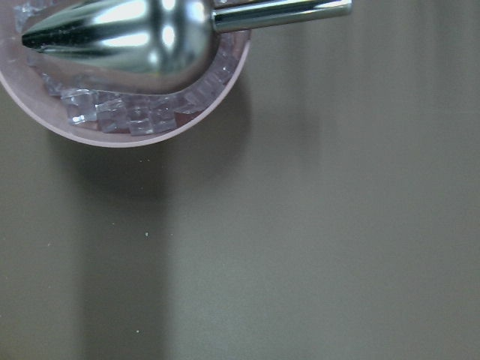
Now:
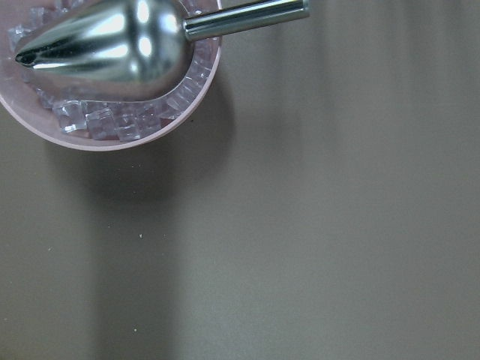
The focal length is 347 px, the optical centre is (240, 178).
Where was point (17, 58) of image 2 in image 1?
[23, 40]
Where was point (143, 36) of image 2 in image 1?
[167, 24]
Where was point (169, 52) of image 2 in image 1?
[194, 43]
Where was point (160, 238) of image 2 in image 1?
[166, 238]
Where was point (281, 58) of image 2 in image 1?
[304, 54]
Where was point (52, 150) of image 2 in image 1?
[55, 139]
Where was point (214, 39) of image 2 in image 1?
[242, 32]
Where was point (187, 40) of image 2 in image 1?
[215, 31]
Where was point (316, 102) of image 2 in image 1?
[337, 103]
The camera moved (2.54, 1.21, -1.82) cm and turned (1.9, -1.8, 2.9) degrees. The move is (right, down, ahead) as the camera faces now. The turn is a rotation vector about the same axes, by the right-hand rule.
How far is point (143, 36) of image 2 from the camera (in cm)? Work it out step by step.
Match in image 1: (167, 24)
Lens distortion: small
Corrected for the turn = (167, 24) rotated by (-1.9, 1.8, -2.9) degrees = (172, 42)
Disparity in x = 172 - 143 = 29 px
Pixels from centre = 172 - 240 = -68 px
Depth = (focal length * move right - pixels from centre * move ahead) / disparity = (347 * 2.54 - (-68) * (-1.82)) / 29 = (881.38 - 123.76) / 29 = 757.62 / 29 = 26.1 cm
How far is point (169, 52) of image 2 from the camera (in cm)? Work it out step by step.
Match in image 1: (194, 43)
Lens distortion: small
Corrected for the turn = (194, 43) rotated by (-1.9, 1.8, -2.9) degrees = (199, 59)
Disparity in x = 199 - 169 = 30 px
Pixels from centre = 199 - 240 = -41 px
Depth = (focal length * move right - pixels from centre * move ahead) / disparity = (347 * 2.54 - (-41) * (-1.82)) / 30 = (881.38 - 74.62) / 30 = 806.76 / 30 = 26.9 cm
